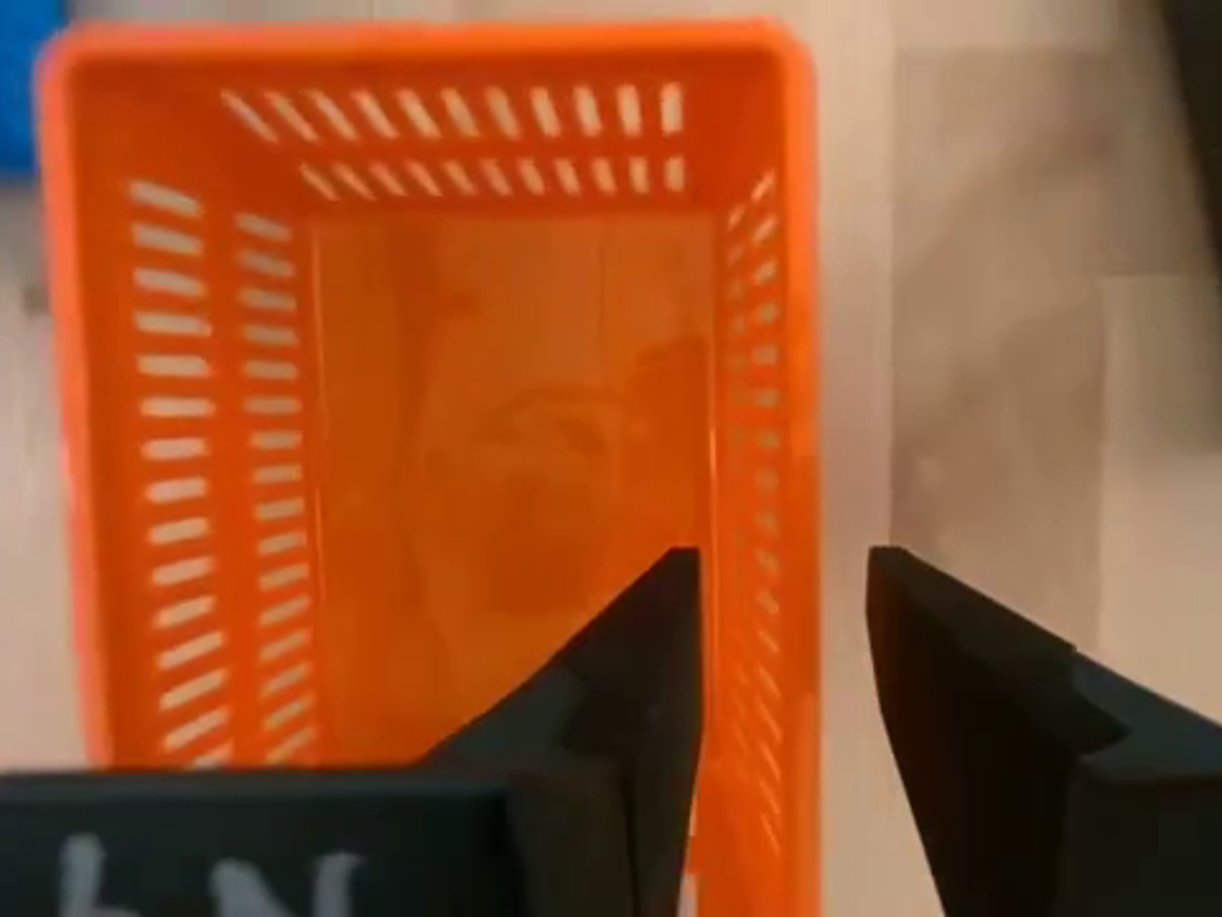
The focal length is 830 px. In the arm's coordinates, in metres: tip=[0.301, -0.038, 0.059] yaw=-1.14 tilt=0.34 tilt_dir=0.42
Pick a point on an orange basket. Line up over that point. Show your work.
Orange basket: at (408, 383)
Where the gripper would land: (782, 592)
Gap right in the image ≈ -0.075 m
Gap up in the image ≈ 0.034 m
Image right, in the arm's axes = (cos(yaw), sin(yaw)) = (cos(-1.14), sin(-1.14)) = (0.418, -0.909)
Image up, in the arm's axes = (-sin(yaw), cos(yaw)) = (0.909, 0.418)
Move = gap right × image right + gap up × image up = -0.075 × (0.418, -0.909) + 0.034 × (0.909, 0.418) = (0.000, 0.082) m
Target = tip + move = (0.301, -0.038) + (0.000, 0.082) = (0.301, 0.044) m
Distance to move = √(0.000² + 0.082²) = 0.082 m
Lined up before the move (within 0.02 m)? 0.082 ≥ 0.02, so no
